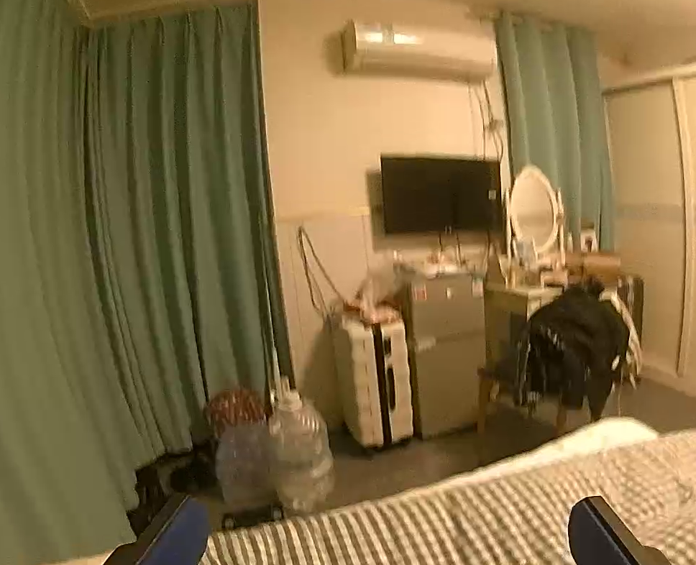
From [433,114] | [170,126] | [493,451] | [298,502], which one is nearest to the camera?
[298,502]

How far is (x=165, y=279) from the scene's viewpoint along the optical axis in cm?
212.9

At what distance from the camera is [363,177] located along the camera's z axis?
2.28m

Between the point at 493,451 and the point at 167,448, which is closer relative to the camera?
the point at 493,451

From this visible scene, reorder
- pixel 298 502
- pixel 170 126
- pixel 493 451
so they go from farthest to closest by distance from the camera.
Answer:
pixel 170 126 > pixel 493 451 > pixel 298 502

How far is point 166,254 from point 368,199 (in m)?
1.07

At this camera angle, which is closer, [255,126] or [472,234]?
[255,126]

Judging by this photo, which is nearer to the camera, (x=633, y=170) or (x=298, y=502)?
(x=298, y=502)

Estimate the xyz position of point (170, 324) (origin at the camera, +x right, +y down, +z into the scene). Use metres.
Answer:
(-0.918, 0.184, 2.147)

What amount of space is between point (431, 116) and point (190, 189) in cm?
134.2

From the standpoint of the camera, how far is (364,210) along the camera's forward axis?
2294 millimetres

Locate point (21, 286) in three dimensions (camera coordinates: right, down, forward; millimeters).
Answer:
(-977, -46, 1067)

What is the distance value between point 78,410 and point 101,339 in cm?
66.7

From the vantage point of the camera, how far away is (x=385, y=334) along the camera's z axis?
1.91 metres

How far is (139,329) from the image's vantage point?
2059mm

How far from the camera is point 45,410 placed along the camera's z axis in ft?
3.48

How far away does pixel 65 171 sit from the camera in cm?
162.9

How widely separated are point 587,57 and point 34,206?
3.26 metres

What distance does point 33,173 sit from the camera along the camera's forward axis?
123.8cm

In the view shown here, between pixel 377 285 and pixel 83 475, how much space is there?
1.61m

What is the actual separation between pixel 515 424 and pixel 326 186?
1545mm

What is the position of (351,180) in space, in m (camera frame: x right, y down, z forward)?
(0.014, -0.537, 2.272)

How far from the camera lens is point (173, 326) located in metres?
2.16
